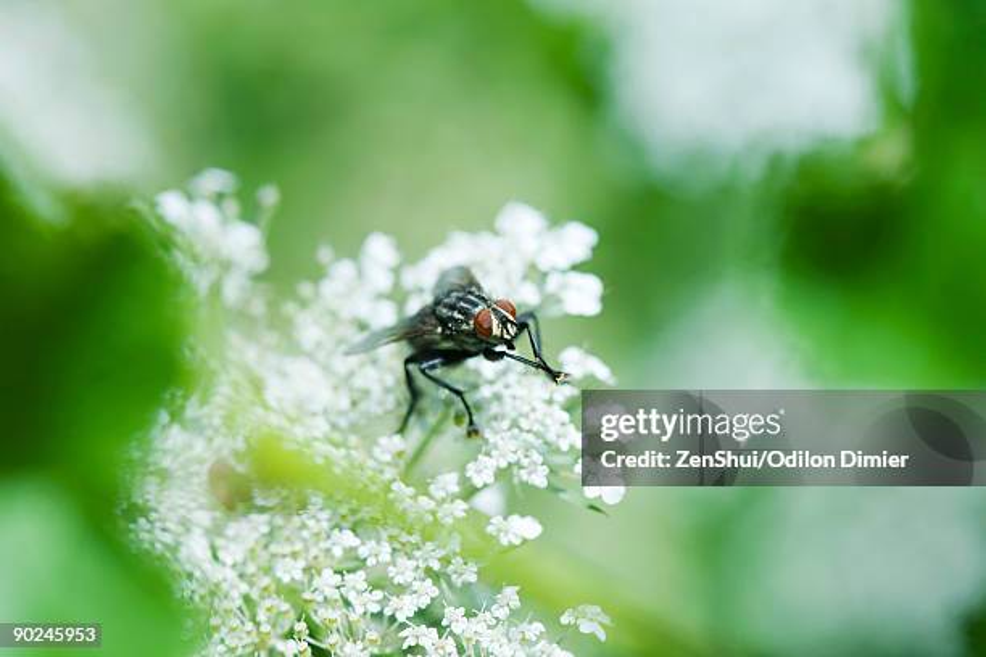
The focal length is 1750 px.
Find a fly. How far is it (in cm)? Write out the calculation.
Location: (459, 337)
Edge pixels: (347, 351), (538, 326)
Apparent span = sqrt((538 - 347)^2 + (351 - 326)^2) = 193 px
Physical span ≈ 1.4 cm
Depth = focal length * physical span / apparent span = 1750 * 1.4 / 193 = 12.7 cm
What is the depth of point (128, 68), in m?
0.16
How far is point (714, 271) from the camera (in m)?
0.16
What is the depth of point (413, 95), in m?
0.17
